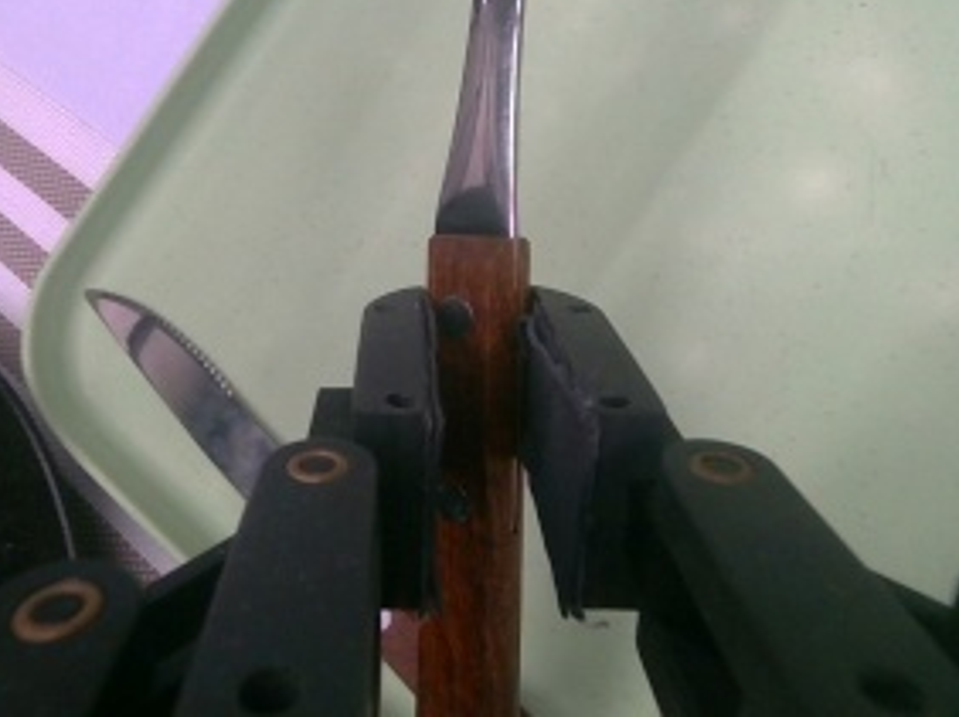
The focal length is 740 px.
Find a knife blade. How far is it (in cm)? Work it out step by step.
Position in the image: (178, 385)
Endpoints: (162, 399), (208, 359)
Size in pixels = √((208 − 162)² + (399 − 359)²) = 61 px
Physical size ≈ 1.6 cm
Distance = focal length × physical size ÷ size in pixels = 740 × 1.6 ÷ 61 = 19.4 cm
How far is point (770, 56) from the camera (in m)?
0.164
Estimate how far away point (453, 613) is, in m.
0.094
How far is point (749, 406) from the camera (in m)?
0.153
